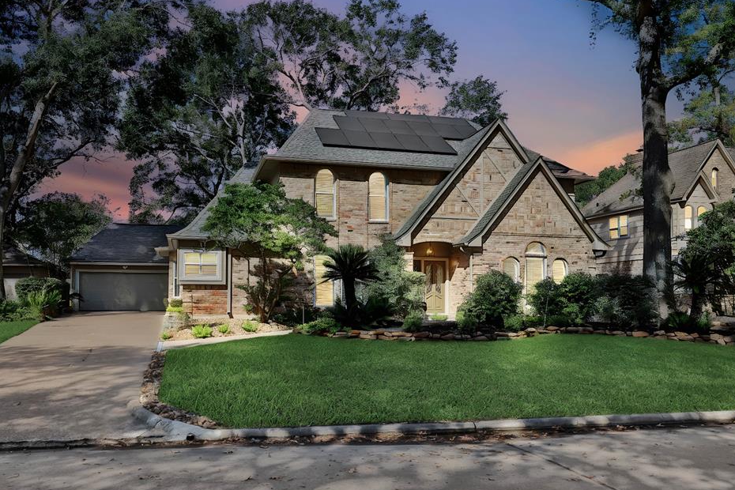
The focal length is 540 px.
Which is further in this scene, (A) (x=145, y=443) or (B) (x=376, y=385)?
(B) (x=376, y=385)

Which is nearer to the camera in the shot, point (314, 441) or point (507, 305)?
point (314, 441)

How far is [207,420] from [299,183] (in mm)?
13949

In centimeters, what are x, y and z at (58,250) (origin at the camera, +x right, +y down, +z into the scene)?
(-2097, 35, 3582)

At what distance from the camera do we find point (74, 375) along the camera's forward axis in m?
10.1

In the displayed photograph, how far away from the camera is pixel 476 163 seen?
2084 centimetres

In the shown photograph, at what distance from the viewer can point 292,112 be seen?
120 feet

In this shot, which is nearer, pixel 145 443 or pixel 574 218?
pixel 145 443

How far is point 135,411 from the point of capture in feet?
24.8

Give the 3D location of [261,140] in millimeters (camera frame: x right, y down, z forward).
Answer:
(-7156, -7089, 36262)

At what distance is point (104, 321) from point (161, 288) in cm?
874

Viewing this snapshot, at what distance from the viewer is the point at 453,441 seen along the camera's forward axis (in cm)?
653

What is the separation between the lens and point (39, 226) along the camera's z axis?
105 ft

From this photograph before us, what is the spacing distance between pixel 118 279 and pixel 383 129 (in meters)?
17.2

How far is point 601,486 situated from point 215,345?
32.9 ft

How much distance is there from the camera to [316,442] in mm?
6435

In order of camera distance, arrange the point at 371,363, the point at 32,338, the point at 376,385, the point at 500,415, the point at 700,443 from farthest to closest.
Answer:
1. the point at 32,338
2. the point at 371,363
3. the point at 376,385
4. the point at 500,415
5. the point at 700,443

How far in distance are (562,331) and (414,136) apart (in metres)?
11.2

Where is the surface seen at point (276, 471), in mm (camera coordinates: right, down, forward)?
(-875, 2169, 5091)

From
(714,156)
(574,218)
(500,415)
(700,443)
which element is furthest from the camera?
(714,156)

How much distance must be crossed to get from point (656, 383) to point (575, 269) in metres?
11.6

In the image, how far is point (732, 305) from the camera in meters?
19.9

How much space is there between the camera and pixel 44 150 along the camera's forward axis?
28689 millimetres
